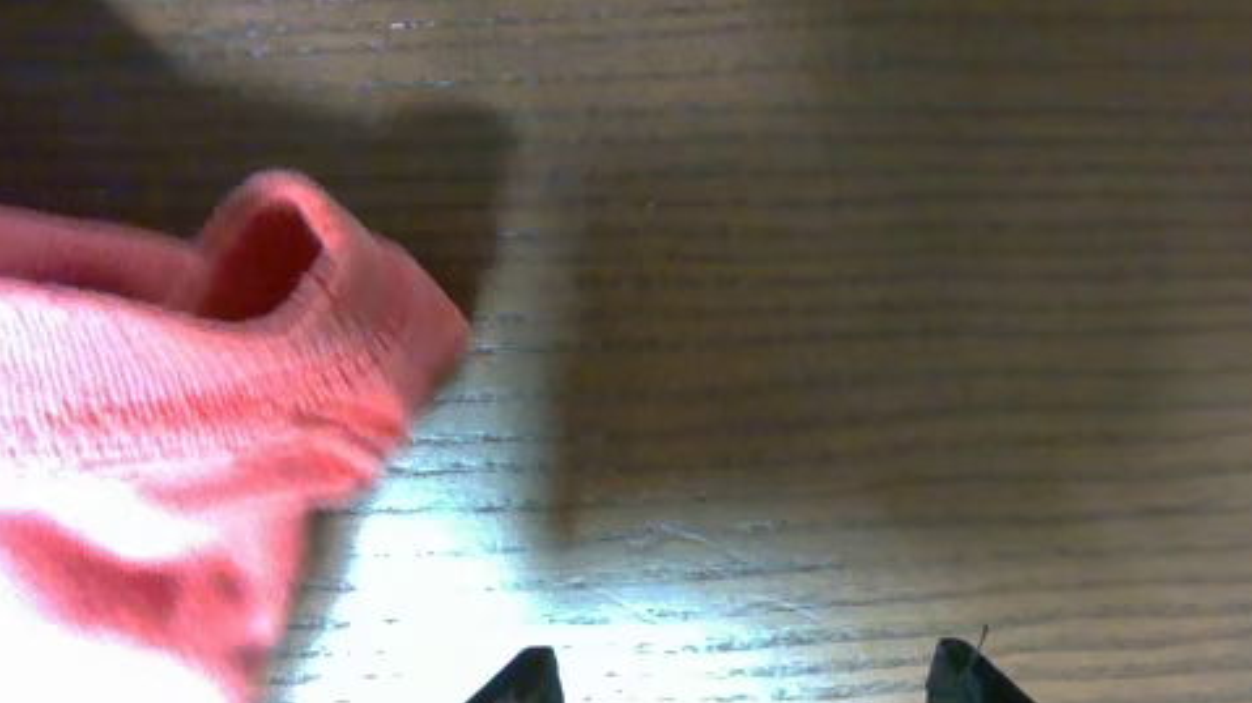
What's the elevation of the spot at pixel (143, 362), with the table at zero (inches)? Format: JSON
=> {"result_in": 0.7}
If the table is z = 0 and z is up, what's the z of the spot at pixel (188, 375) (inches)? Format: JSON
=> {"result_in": 0.7}
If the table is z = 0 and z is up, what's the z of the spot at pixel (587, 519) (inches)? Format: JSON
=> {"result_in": 0.0}
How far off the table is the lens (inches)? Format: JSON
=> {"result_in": 4.6}
